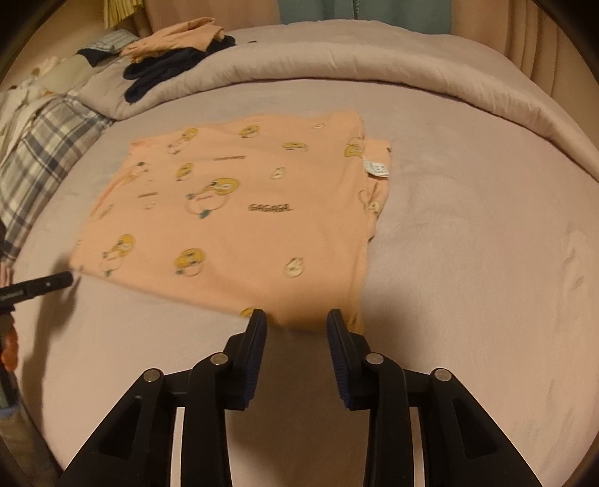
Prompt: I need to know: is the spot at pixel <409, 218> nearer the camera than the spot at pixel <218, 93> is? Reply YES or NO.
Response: YES

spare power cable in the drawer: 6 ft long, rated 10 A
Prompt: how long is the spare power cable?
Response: 6 ft

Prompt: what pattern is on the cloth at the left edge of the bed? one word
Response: Plaid

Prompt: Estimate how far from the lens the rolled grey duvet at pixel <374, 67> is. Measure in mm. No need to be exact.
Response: The rolled grey duvet at pixel <374, 67> lies at roughly 266 mm from the camera.

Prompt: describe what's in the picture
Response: A black two-finger gripper is over a bed with a folded orange cartoon-print garment laid flat, with more clothes piled at the far left and part of another gripper at the left edge.

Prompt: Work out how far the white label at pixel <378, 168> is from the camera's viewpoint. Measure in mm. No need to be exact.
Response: The camera is separated from the white label at pixel <378, 168> by 174 mm.

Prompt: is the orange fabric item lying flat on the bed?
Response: Yes, it's lying flat.

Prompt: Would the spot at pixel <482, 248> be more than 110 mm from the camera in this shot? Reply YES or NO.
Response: YES

